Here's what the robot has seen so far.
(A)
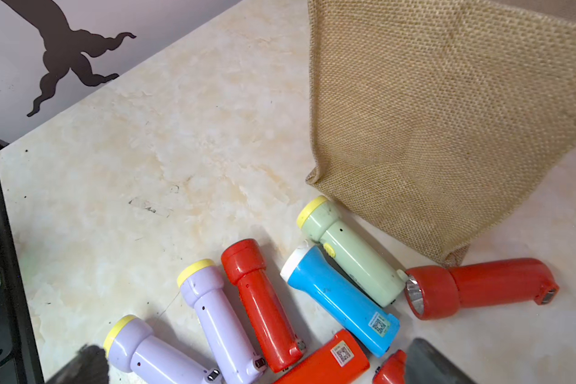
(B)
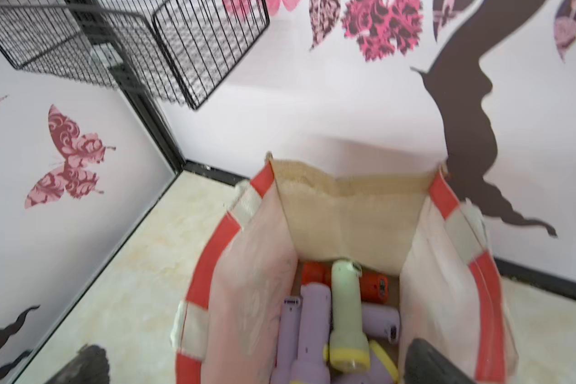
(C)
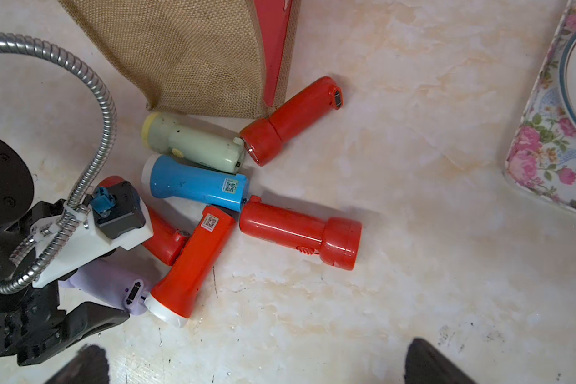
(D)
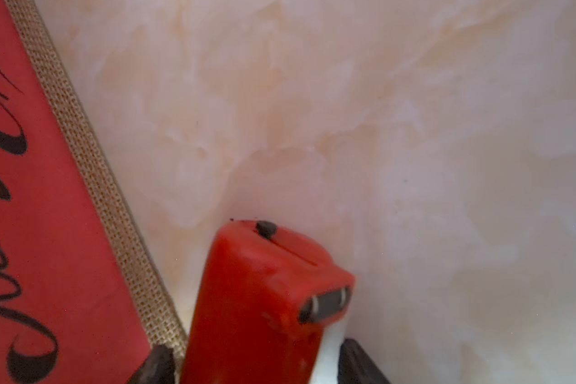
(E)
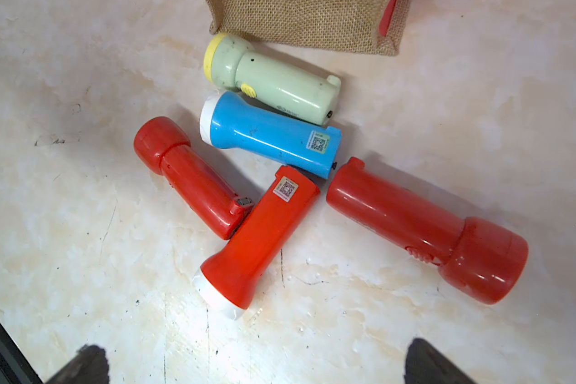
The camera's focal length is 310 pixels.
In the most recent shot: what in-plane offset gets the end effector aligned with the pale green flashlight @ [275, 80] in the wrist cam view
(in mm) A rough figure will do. Right: 14 millimetres; up: 48 millimetres
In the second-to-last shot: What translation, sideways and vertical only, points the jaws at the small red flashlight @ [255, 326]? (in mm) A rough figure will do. Left: 1 millimetre; up: 28 millimetres
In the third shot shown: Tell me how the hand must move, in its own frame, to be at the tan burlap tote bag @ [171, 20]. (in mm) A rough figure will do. Left: 78 millimetres; up: 90 millimetres; forward: 243 millimetres
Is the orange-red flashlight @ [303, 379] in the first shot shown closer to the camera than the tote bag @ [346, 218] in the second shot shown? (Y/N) Y
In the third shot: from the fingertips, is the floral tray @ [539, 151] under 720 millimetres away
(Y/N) Y
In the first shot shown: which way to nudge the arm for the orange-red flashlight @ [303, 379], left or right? Right
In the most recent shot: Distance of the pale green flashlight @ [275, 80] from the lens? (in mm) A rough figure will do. Around 258 millimetres
